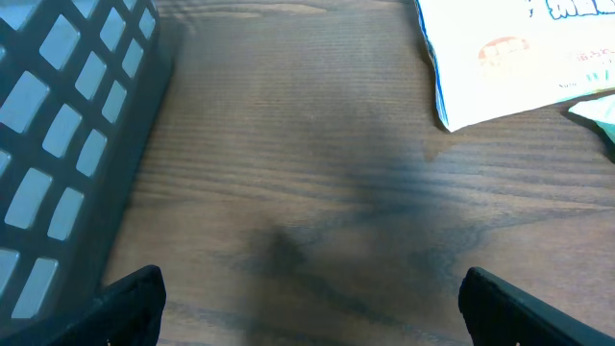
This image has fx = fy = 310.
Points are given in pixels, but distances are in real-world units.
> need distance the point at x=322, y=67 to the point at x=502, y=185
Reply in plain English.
15.0cm
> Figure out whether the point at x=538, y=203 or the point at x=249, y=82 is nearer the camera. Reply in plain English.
The point at x=538, y=203 sits closer.
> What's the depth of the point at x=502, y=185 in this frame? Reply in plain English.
About 18.5cm from the camera.
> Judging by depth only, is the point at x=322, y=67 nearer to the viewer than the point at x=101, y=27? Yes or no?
No
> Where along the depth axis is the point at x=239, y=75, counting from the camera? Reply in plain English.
25.3cm.
